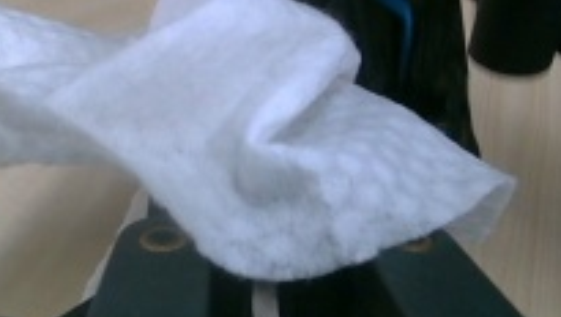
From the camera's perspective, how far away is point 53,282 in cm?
15.2

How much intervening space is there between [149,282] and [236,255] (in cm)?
1.2

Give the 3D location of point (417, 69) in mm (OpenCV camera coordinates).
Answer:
(22, -15, 102)

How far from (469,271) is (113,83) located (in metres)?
0.052

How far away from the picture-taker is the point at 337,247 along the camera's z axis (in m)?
0.073

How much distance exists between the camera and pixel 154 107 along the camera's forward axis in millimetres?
82

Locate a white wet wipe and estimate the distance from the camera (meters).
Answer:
(190, 118), 0.080 meters

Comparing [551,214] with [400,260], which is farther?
[551,214]

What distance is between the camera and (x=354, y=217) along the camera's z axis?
7.3cm

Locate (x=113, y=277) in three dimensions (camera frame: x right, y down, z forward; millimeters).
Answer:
(-19, 13, 66)

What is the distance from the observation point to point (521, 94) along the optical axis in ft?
1.121

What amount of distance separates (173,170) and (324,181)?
0.020 meters

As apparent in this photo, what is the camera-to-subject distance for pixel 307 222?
7.4cm

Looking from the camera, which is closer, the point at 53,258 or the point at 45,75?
the point at 45,75

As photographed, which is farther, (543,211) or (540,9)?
(543,211)

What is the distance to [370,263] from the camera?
0.236 ft

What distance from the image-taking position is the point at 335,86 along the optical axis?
0.275 ft

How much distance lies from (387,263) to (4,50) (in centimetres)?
6.8
